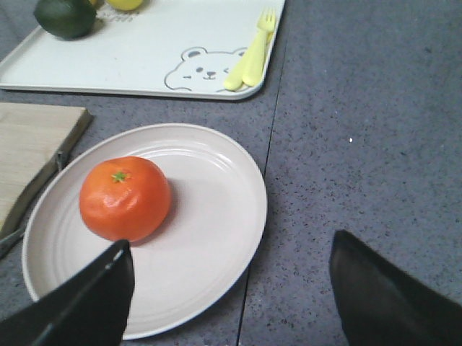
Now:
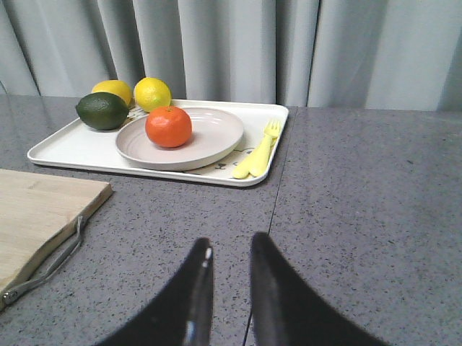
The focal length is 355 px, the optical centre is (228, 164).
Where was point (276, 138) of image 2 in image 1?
[272, 32]
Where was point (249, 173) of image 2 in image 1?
[242, 82]
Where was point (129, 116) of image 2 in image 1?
[99, 17]
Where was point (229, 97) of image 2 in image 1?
out of view
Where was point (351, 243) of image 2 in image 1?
[359, 158]
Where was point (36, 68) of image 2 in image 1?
out of view
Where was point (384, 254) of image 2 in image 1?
[395, 168]
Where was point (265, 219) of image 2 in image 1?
[263, 138]
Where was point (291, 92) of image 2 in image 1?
out of view
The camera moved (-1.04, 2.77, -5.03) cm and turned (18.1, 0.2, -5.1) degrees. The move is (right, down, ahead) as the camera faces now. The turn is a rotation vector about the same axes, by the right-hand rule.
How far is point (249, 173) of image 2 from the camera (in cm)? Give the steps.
Same point in image 1: (242, 82)
Lens distortion: small
With the camera's turn undone = (242, 82) rotated by (-18.1, -0.2, 5.1) degrees = (243, 197)
Disparity in y = 197 - 173 = 24 px
Pixels from centre = 197 - 164 = 33 px
Depth = (focal length · move down - pixels from centre · move ahead) / disparity = (355 · 2.77 - 33 · (-5.03)) / 24 = (983.35 - (-165.99)) / 24 = 1149.34 / 24 = 47.9 cm
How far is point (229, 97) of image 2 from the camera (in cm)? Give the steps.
Same point in image 1: out of view, so can't triangulate
Estimated depth ≈ 73.7 cm
